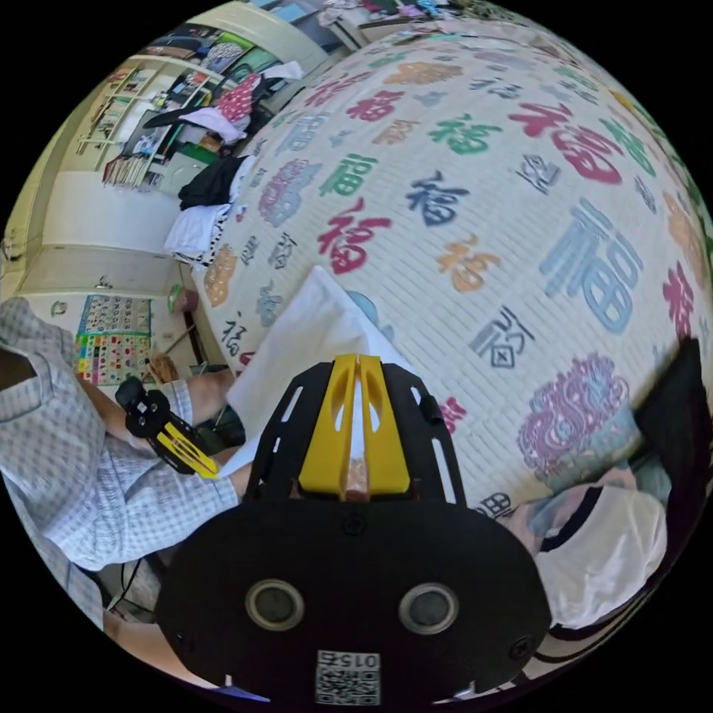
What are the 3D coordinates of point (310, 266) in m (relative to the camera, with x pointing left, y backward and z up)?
(0.079, -0.341, 0.154)

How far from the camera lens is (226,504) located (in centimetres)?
38.5

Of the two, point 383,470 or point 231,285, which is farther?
point 231,285

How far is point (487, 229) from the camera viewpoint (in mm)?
205

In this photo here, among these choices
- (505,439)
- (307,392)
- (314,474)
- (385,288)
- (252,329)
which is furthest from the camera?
(252,329)

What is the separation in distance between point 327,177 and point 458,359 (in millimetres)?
396

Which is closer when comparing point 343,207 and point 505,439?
point 505,439

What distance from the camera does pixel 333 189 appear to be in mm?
316

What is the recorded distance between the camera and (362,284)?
0.29 meters

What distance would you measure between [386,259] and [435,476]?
27.4cm

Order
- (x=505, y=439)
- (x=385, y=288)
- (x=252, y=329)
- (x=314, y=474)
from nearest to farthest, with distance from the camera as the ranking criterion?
(x=314, y=474)
(x=505, y=439)
(x=385, y=288)
(x=252, y=329)

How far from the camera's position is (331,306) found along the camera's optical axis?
0.32 meters

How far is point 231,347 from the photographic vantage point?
18.70 inches

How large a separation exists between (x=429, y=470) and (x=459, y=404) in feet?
0.67

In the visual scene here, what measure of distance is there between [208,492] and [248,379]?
0.962 ft

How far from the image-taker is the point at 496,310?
0.21m

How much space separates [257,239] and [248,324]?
20.1 cm

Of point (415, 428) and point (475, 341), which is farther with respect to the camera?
point (475, 341)

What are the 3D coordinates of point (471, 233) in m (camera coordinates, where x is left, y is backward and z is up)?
(-0.141, -0.215, 0.151)

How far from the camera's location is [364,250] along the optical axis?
288 mm

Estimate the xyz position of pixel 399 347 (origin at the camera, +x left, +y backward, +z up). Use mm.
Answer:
(-56, -271, 12)

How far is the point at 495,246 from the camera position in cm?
20.2

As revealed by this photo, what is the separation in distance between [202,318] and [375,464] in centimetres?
219.4
